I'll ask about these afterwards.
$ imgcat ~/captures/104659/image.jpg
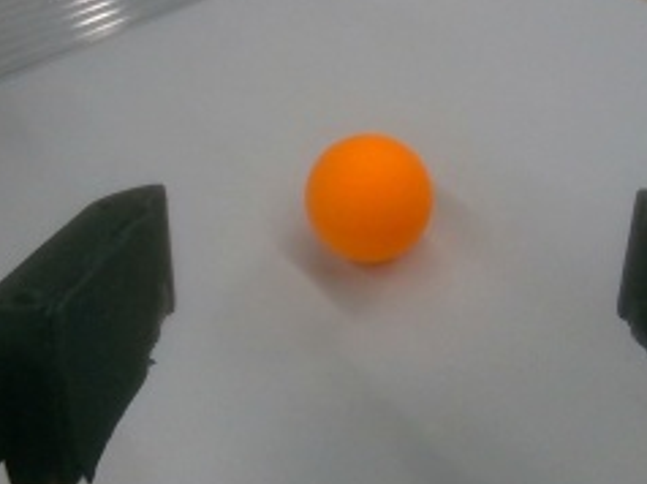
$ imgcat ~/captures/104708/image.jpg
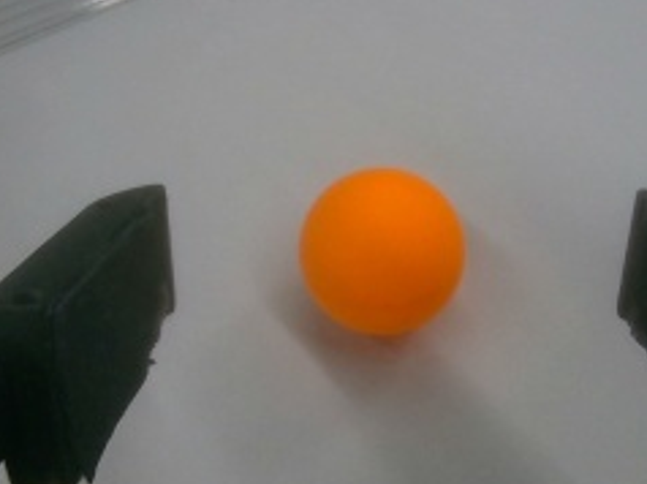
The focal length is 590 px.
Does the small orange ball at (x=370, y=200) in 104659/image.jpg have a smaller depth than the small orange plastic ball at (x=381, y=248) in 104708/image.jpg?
no
